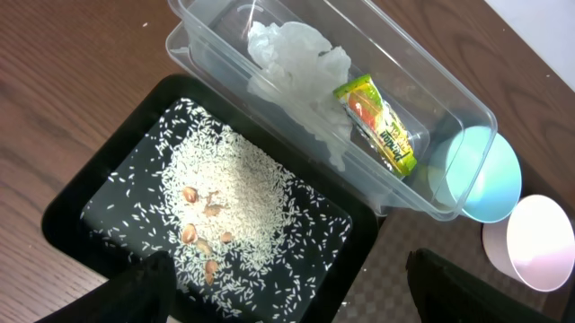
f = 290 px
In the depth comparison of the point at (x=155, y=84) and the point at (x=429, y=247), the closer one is the point at (x=155, y=84).
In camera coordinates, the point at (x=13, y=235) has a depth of 10.2 inches.
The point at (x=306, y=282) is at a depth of 12.8 inches.
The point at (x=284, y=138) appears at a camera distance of 13.0 inches.
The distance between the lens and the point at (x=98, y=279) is 10.7 inches.
